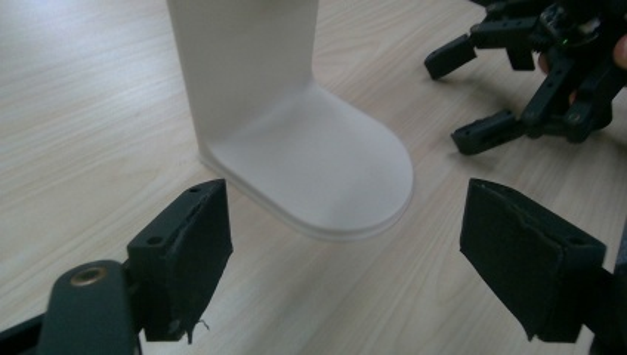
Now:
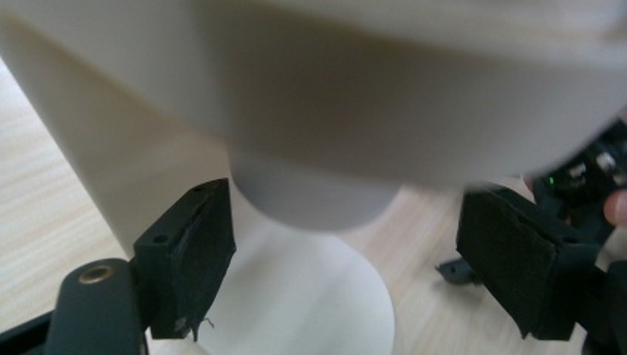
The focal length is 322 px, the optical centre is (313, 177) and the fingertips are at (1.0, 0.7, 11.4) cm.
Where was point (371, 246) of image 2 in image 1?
[395, 120]
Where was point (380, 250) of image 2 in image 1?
[402, 124]
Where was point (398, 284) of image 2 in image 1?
[417, 151]
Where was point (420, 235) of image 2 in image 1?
[438, 118]
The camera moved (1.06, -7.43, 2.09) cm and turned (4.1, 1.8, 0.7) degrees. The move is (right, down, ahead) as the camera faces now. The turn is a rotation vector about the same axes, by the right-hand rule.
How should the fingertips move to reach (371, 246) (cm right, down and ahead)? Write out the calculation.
Same point in image 1: (395, 120)
Lens distortion: small
Corrected for the turn = (395, 120) rotated by (-4.1, -1.8, -0.7) degrees = (383, 143)
Shift in y = 143 − 246 = -103 px
Pixels from centre = 143 − 177 = -34 px
Depth = (focal length × move down − pixels from centre × move ahead) ÷ shift = (322 × (-7.43) − (-34) × 2.09) ÷ (-103) = (-2392.46 − (-71.06)) ÷ (-103) = -2321.4 ÷ (-103) = 22.5 cm
Right of the camera = (x − centre x) × depth ÷ focal length = (371 − 313) × 22.5 ÷ 322 = 4.1 cm
Down from the camera = (y − centre y) × depth ÷ focal length = (246 − 177) × 22.5 ÷ 322 = 4.8 cm
From the fingertips = (right, down, depth) − fingertips = (4.1, 4.8, 22.5) − (1.0, 0.7, 11.4) = (3.1, 4.1, 11.1) cm
Would the fingertips close on that exact spot? no
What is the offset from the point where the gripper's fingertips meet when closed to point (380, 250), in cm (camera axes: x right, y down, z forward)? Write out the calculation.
Same point in image 1: (402, 124)
Lens distortion: small
Corrected for the turn = (402, 124) rotated by (-4.1, -1.8, -0.7) degrees = (390, 147)
Shift in y = 147 − 250 = -103 px
Pixels from centre = 147 − 177 = -30 px
Depth = (focal length × move down − pixels from centre × move ahead) ÷ shift = (322 × (-7.43) − (-30) × 2.09) ÷ (-103) = (-2392.46 − (-62.7)) ÷ (-103) = -2329.76 ÷ (-103) = 22.6 cm
Right of the camera = (x − centre x) × depth ÷ focal length = (380 − 313) × 22.6 ÷ 322 = 4.7 cm
Down from the camera = (y − centre y) × depth ÷ focal length = (250 − 177) × 22.6 ÷ 322 = 5.1 cm
From the fingertips = (right, down, depth) − fingertips = (4.7, 5.1, 22.6) − (1.0, 0.7, 11.4) = (3.7, 4.4, 11.2) cm
Would the fingertips close on that exact spot? no
